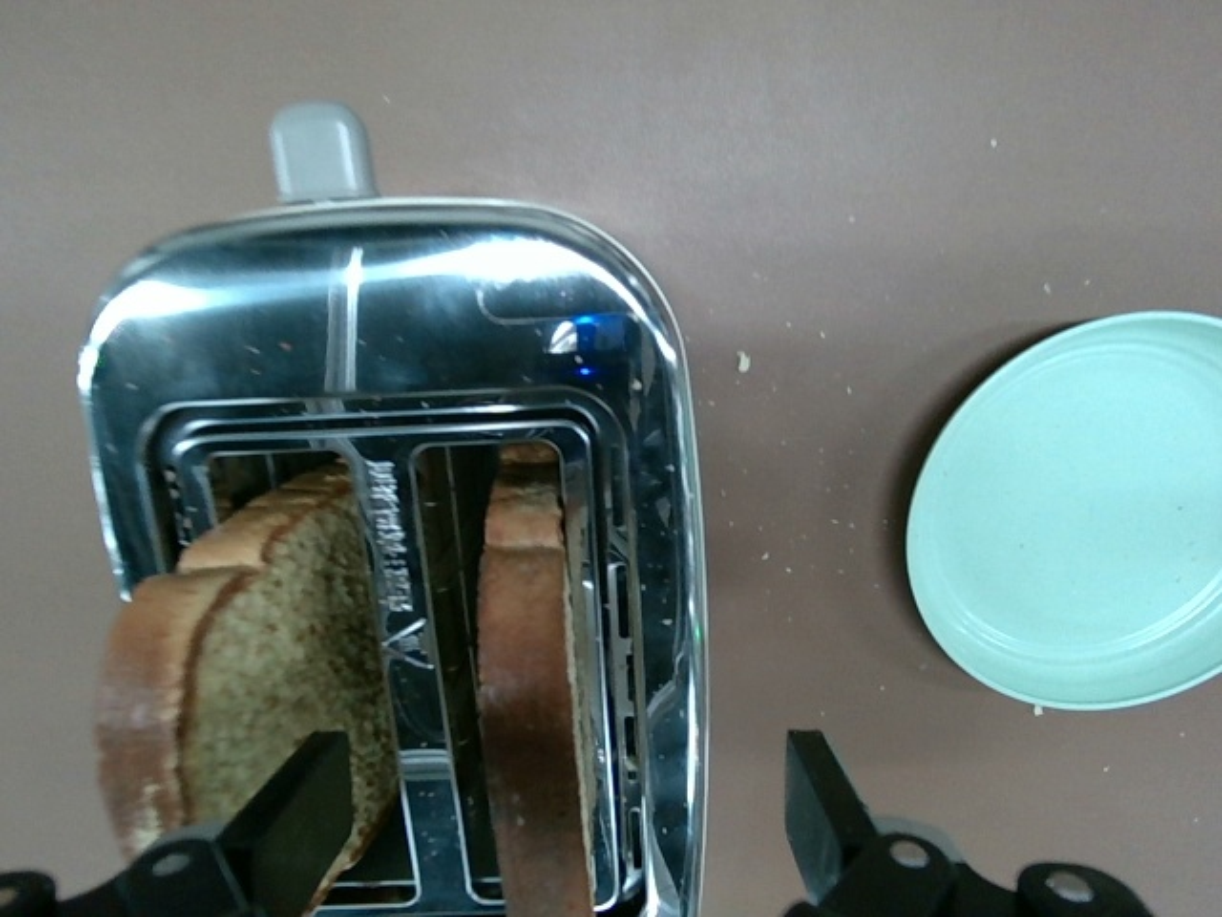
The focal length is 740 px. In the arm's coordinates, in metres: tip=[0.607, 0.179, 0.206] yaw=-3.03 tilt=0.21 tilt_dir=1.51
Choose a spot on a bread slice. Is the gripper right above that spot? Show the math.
Bread slice: at (524, 690)
Where the gripper would land: (570, 746)
Gap right in the picture ≈ -0.008 m
Gap up in the picture ≈ 0.021 m
Picture right, in the arm's axes = (cos(yaw), sin(yaw)) = (cos(-3.03), sin(-3.03)) = (-0.994, -0.111)
Picture up, in the arm's axes = (-sin(yaw), cos(yaw)) = (0.111, -0.994)
Move = gap right × picture right + gap up × picture up = -0.008 × (-0.994, -0.111) + 0.021 × (0.111, -0.994) = (0.010, -0.020) m
Target = tip + move = (0.607, 0.179) + (0.010, -0.020) = (0.617, 0.159) m
Length of the move = √(0.010² + (-0.020)²) = 0.022 m
Lined up (within 0.02 m)? 0.022 ≥ 0.02, so no
